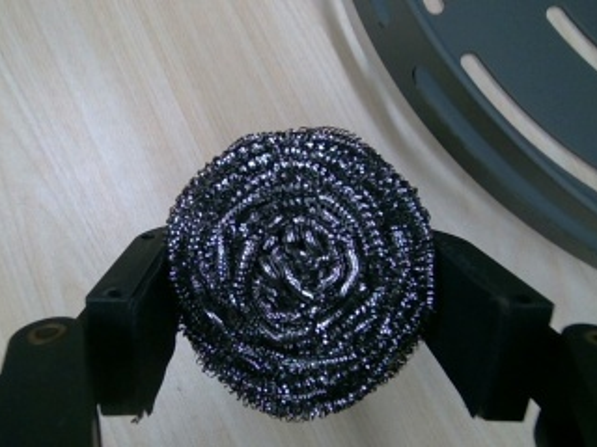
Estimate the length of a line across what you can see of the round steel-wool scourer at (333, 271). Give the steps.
Physical size ~ 4.5 cm
Opposite edges: (176, 286), (431, 262)
Size in pixels = sqrt((431 - 176)**2 + (286 - 262)**2) = 256 px
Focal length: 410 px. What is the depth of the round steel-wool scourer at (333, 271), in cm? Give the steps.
Depth = focal length * physical size / size in pixels = 410 * 4.5 / 256 = 7.2 cm
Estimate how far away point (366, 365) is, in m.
0.069
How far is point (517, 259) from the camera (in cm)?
16.6
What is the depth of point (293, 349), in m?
0.067
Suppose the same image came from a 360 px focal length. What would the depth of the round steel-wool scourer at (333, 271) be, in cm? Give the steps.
Depth = focal length * physical size / size in pixels = 360 * 4.5 / 256 = 6.3 cm
